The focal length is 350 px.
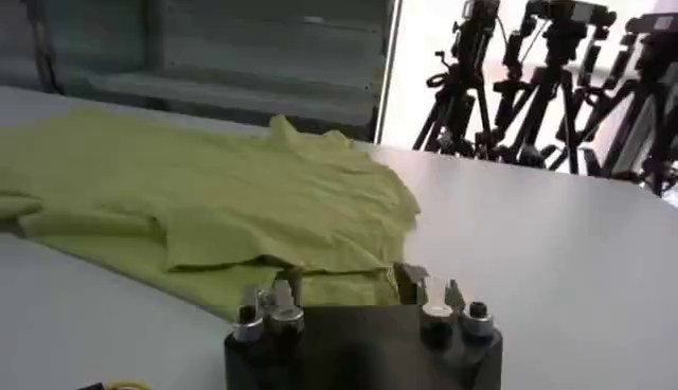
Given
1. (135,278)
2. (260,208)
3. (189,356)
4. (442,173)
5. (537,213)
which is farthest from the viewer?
(442,173)

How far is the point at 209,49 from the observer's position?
1.35m

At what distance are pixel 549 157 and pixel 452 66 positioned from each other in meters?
0.46

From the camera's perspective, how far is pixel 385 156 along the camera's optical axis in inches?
20.11

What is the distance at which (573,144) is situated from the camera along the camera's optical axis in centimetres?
110.8

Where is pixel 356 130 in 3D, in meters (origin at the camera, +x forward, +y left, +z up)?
(1.341, -0.051, 0.270)

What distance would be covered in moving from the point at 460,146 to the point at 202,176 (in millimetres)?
821

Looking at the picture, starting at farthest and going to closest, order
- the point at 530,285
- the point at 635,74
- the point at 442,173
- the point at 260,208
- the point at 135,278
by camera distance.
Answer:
the point at 635,74 → the point at 442,173 → the point at 260,208 → the point at 530,285 → the point at 135,278

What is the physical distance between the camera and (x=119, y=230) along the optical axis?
0.27 meters

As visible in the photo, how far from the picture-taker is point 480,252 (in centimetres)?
30.7

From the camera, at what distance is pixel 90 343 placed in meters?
0.18

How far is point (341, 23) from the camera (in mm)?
1237

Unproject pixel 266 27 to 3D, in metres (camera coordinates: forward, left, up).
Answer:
(1.281, 0.282, 0.640)

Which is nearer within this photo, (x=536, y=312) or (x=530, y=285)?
(x=536, y=312)

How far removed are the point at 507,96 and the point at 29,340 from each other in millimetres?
1136

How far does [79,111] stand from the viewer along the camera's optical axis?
21.38 inches

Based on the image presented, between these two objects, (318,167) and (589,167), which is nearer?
(318,167)

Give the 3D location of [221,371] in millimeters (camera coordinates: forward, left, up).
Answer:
(179, 62, -87)

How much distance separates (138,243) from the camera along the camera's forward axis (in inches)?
10.45

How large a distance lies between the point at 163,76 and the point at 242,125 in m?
0.84

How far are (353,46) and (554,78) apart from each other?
26.11 inches

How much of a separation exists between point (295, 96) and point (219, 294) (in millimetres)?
954

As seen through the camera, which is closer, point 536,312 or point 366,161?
point 536,312
